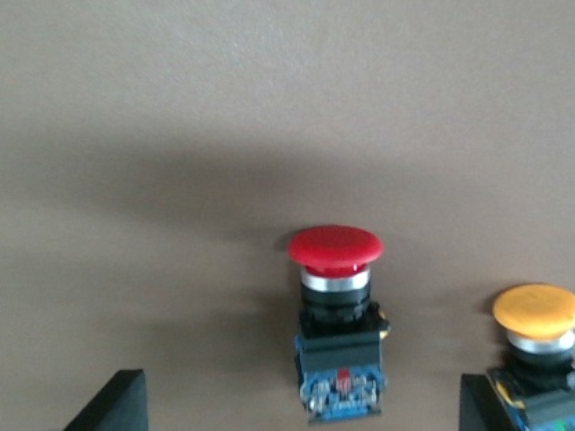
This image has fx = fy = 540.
depth at the orange-capped button at pixel column 538, row 336 (cm)	22.5
spatial distance the red-capped button at pixel column 336, row 315 to the spot at column 525, row 329 (cm)	8.4
point-to-point distance the orange-capped button at pixel column 538, row 336–the spot at column 351, row 281 (cm)	8.8
